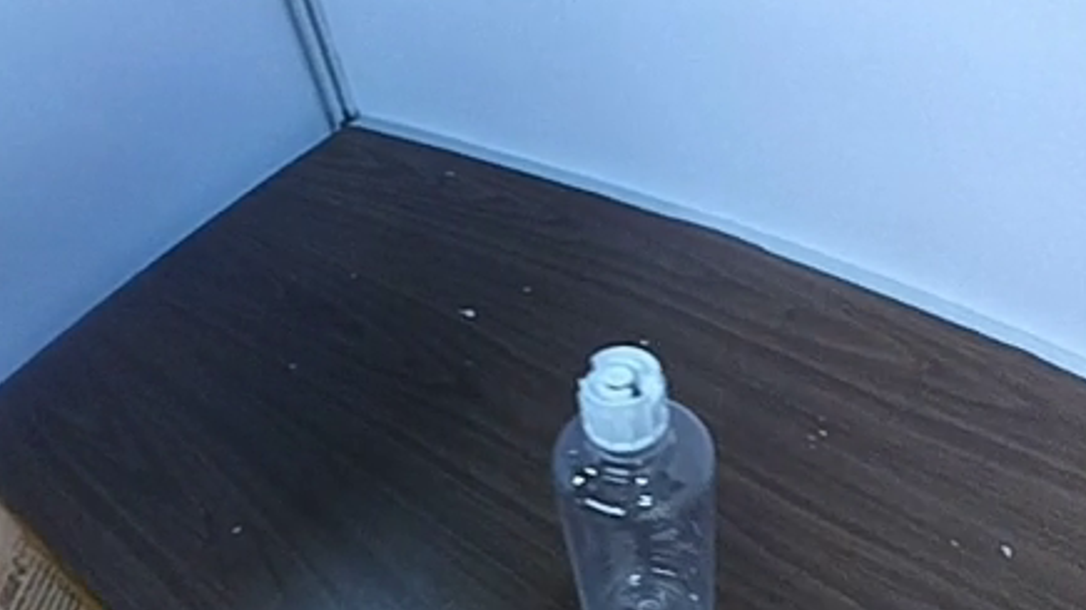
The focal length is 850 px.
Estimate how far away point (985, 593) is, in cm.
39.3
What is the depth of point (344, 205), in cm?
79.9
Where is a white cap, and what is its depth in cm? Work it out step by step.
Position in the image: (623, 404)
Edge pixels: (623, 347), (623, 451)
Span in pixels = 451 − 347 = 104 px
Actual span ≈ 3.9 cm
Depth = focal length × actual span / span in pixels = 850 × 3.9 / 104 = 31.9 cm
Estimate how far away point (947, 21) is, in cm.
42.2
